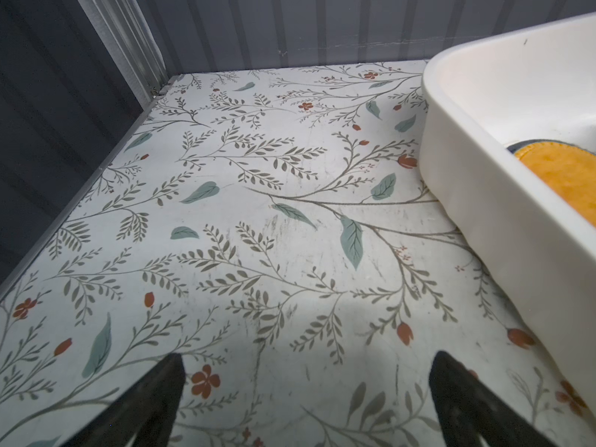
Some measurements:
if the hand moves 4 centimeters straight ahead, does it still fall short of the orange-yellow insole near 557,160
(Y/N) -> Y
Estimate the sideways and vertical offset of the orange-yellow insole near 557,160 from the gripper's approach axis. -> 148 millimeters right; 52 millimeters up
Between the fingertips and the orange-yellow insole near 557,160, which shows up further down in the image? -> the fingertips
